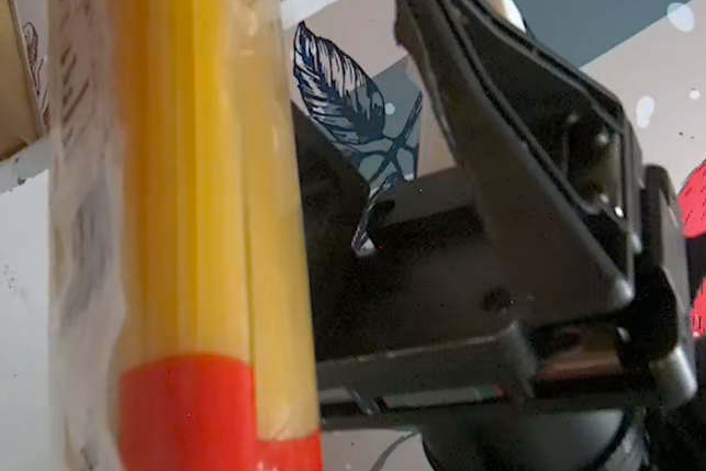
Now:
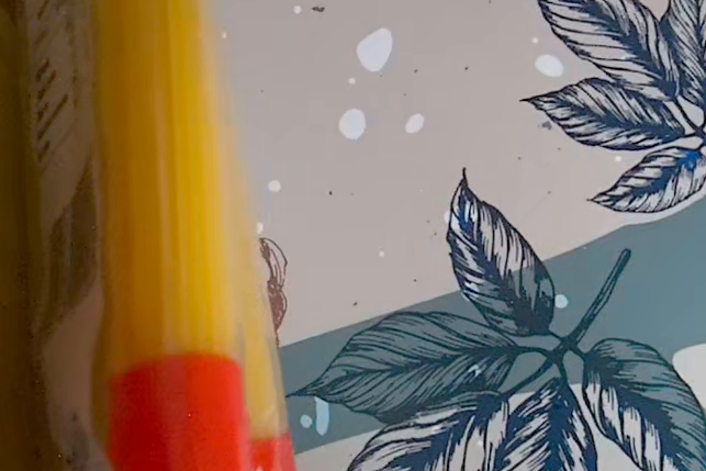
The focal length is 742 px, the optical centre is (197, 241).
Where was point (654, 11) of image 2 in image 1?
out of view
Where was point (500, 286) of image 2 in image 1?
[340, 105]
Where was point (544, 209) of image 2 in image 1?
[367, 34]
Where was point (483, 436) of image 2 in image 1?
hidden
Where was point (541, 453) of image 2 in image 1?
hidden
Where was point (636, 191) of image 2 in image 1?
hidden
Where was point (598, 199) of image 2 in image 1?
hidden
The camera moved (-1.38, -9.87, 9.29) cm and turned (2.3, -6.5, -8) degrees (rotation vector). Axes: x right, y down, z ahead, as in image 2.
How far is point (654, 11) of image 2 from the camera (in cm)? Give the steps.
Match in image 1: out of view, so can't triangulate
Estimated depth ≈ 55.3 cm
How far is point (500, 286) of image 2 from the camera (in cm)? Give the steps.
Match in image 1: (340, 105)
Lens distortion: small, but non-square pixels can throw off triangulation
Estimated depth ≈ 58.4 cm
